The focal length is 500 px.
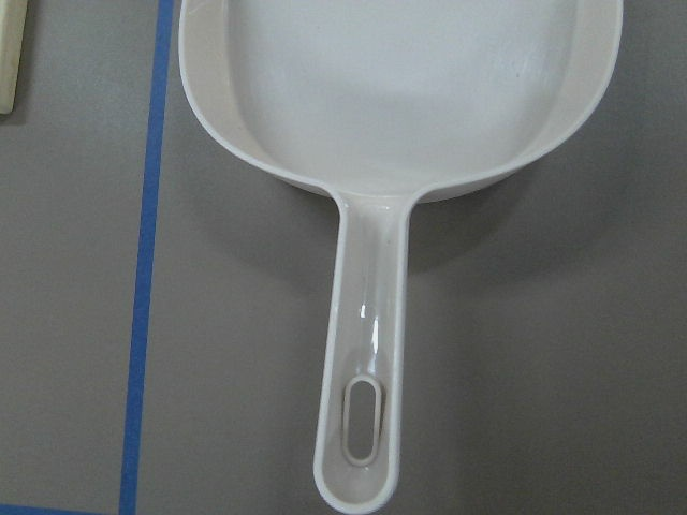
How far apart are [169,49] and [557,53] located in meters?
0.233

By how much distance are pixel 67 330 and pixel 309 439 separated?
0.161 metres

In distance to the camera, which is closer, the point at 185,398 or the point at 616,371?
the point at 616,371

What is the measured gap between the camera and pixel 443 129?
0.938ft

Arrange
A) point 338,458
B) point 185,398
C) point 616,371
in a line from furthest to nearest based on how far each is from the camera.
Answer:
point 185,398 > point 616,371 > point 338,458

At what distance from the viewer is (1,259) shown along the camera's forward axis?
0.313 meters

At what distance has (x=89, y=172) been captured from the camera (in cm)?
31.3

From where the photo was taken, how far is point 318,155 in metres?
0.292

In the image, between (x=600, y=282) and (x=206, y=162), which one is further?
(x=206, y=162)

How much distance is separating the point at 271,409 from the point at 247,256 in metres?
0.088

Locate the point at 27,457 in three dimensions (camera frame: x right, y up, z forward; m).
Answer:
(-0.189, -0.117, 0.296)

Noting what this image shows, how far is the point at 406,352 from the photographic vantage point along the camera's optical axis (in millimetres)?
276

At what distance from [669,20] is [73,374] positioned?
40.2 cm

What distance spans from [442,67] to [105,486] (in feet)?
1.023

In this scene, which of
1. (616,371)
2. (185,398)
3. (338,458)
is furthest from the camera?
(185,398)

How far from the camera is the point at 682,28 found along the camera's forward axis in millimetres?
278

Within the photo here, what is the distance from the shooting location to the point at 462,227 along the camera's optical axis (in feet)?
0.919

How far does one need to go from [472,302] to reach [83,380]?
0.232 meters

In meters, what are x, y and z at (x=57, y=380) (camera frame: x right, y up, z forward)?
(-0.172, -0.072, 0.299)

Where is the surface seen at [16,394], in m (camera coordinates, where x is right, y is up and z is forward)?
(-0.198, -0.081, 0.301)

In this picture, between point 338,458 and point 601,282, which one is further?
point 601,282

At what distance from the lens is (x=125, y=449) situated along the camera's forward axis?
0.289 m

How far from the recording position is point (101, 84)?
1.048 feet
